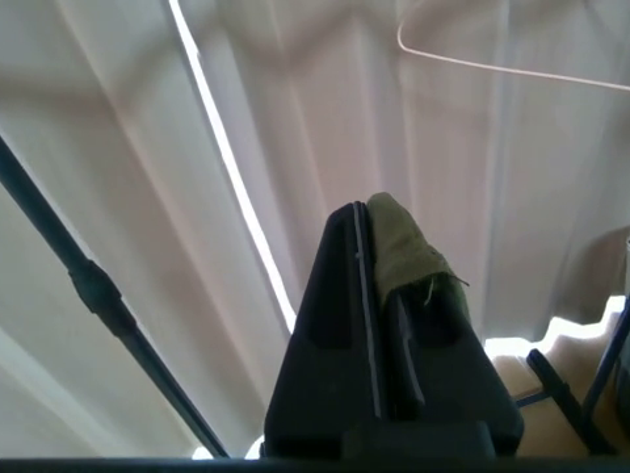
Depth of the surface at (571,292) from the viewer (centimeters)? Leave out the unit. 97.8
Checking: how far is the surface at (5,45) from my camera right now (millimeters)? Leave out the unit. 423
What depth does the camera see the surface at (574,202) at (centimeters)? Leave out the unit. 77.7
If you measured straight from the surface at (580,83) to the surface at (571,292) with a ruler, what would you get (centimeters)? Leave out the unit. 55.5
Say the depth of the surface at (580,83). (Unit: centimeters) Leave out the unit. 61.3
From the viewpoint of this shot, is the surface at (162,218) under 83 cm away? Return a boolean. True
